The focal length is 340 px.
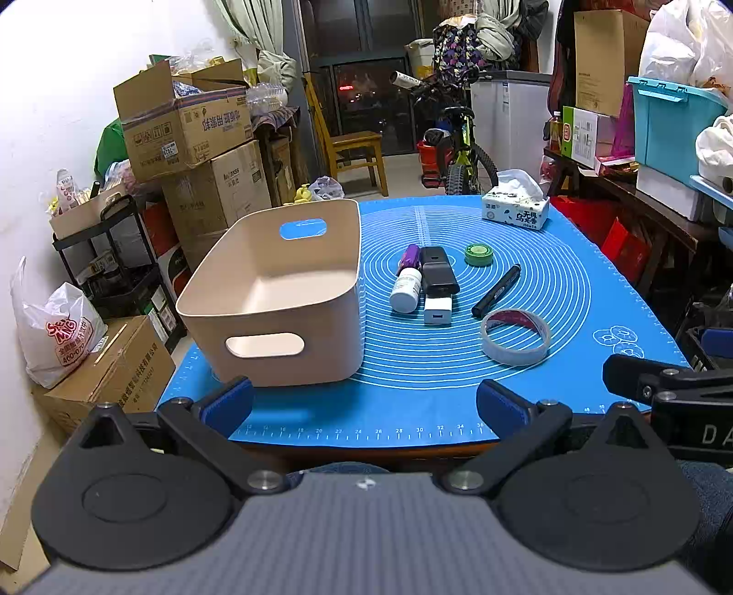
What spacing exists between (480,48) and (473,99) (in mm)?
357

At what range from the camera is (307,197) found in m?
1.902

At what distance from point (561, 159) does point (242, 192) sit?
1289 millimetres

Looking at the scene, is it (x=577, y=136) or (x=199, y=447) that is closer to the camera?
(x=199, y=447)

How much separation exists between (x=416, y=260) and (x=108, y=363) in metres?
0.909

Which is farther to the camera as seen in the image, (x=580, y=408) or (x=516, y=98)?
(x=516, y=98)

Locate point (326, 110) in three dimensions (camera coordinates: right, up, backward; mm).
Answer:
(-376, 1790, -2893)

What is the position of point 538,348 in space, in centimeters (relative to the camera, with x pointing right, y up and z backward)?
(19.3, -5.5, -34.7)

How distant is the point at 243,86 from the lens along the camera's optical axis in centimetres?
110.9

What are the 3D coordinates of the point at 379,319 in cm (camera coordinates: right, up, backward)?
(1.8, -2.7, -46.1)

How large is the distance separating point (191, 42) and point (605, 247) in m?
2.450

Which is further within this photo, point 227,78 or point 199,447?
point 227,78

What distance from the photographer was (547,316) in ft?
1.360

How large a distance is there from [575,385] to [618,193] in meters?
0.895

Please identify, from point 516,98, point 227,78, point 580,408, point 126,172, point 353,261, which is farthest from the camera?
point 516,98

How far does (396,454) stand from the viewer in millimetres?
295

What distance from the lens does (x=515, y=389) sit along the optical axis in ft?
1.078

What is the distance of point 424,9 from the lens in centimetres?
229.3

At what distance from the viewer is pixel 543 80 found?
1.227 metres

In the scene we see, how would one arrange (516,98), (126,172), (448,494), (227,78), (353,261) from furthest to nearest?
1. (516,98)
2. (227,78)
3. (126,172)
4. (353,261)
5. (448,494)

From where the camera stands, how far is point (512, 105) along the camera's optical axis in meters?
1.344

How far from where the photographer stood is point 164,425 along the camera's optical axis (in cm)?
7.8

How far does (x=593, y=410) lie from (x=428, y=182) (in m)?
2.277
